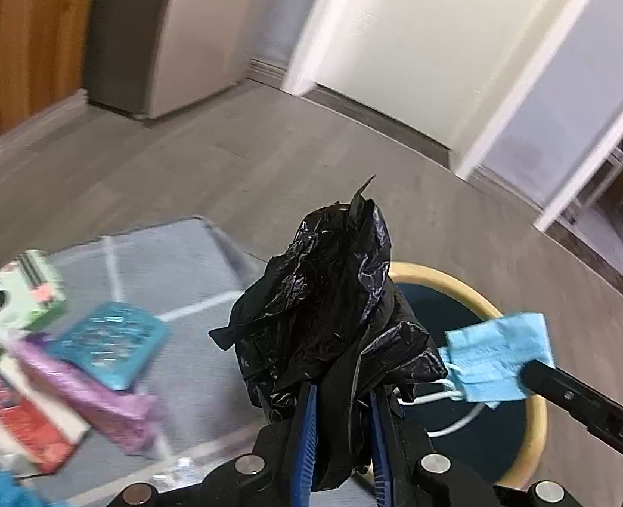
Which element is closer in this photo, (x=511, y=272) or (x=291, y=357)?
(x=291, y=357)

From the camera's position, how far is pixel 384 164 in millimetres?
1186

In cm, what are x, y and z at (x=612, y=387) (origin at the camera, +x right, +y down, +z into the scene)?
(94.1, 38.5, 80.4)

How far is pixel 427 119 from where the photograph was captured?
1.52 metres

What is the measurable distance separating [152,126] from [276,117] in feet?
1.40

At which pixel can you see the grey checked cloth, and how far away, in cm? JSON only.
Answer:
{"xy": [181, 275], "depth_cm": 32.8}

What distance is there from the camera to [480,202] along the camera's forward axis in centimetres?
125.8

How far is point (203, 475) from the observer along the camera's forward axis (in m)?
0.21

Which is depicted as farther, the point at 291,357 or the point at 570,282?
the point at 570,282

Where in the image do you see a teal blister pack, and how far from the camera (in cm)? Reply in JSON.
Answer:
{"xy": [112, 344], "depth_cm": 23.0}

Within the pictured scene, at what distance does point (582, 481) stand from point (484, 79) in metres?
1.48

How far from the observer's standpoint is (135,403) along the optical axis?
0.632ft

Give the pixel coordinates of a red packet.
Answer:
(22, 424)

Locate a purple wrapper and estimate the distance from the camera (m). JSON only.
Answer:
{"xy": [85, 395], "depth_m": 0.177}

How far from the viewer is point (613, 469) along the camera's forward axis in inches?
22.94

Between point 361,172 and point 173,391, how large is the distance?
0.93 meters

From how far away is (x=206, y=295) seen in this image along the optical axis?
0.32 m

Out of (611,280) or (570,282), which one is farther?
(611,280)

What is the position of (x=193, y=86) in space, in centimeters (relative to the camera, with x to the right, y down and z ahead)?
(-36.4, -51.8, 100.4)

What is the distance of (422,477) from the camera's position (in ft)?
0.21

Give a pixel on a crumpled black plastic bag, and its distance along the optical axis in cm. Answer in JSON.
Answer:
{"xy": [330, 323], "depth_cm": 11.8}

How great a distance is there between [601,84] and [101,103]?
1.68m
